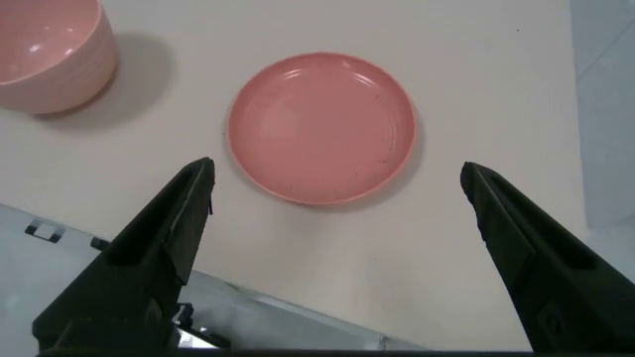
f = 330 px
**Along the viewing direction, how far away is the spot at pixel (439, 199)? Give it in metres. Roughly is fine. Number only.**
0.31

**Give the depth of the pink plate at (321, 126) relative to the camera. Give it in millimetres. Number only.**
350

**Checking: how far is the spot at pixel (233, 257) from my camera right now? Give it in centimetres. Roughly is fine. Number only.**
27

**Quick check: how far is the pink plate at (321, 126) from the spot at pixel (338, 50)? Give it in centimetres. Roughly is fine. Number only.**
13

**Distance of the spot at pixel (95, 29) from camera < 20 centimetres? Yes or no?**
No.

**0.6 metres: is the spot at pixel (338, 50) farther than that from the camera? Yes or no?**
No.

